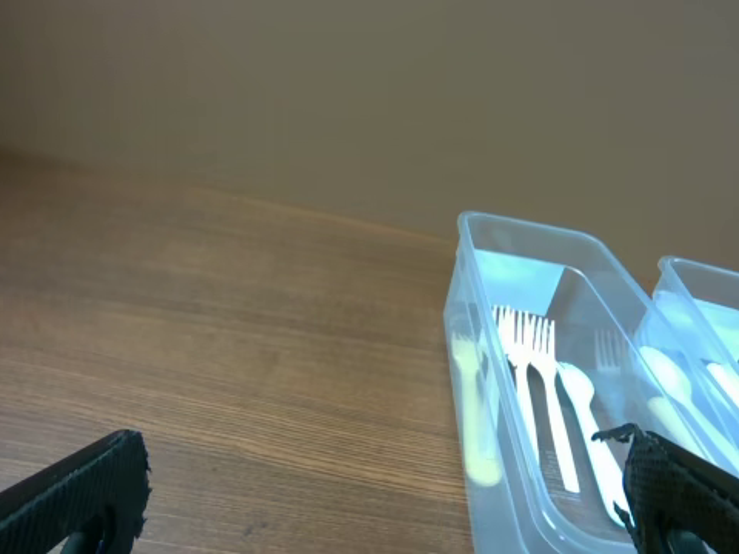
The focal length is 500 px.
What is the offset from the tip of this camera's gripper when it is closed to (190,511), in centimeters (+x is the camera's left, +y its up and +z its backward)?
(9.5, -8.7, -16.5)

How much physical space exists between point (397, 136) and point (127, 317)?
0.352m

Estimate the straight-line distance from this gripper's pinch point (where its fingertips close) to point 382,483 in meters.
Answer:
0.217

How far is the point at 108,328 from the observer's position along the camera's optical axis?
14.84 inches

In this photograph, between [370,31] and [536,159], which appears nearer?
[370,31]

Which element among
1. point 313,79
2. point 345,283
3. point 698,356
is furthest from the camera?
point 313,79

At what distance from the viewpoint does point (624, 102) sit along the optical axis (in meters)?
0.536

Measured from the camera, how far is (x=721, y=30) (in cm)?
49.2

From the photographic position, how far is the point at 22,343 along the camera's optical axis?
0.348 metres

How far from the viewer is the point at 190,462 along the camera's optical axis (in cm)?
28.6

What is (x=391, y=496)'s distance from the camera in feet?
0.942

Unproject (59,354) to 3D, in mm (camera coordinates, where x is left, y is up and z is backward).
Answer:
(210, -53, -345)

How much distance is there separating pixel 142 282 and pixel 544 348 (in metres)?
0.353

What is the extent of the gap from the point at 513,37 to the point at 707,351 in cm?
36.8

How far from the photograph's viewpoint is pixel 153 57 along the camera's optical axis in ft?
1.889

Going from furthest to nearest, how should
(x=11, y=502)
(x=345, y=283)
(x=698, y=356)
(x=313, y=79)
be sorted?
1. (x=313, y=79)
2. (x=345, y=283)
3. (x=698, y=356)
4. (x=11, y=502)

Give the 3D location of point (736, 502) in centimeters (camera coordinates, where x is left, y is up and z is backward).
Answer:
(-4.9, -3.0, -6.4)

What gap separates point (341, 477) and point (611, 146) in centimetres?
47.9

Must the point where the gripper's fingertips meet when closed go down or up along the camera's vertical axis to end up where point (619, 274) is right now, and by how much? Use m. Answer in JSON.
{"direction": "up", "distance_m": 0.036}

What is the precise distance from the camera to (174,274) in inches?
17.84

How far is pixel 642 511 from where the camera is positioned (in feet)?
0.286

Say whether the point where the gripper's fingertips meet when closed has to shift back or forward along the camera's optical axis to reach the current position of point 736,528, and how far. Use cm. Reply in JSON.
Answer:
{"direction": "back", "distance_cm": 3.1}

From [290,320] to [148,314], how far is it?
0.361ft

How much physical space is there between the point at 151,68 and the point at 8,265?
282mm

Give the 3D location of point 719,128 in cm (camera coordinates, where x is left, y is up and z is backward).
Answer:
(-39.0, 16.5, -53.6)

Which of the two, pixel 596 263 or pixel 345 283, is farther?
pixel 345 283

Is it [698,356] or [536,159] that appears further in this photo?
[536,159]
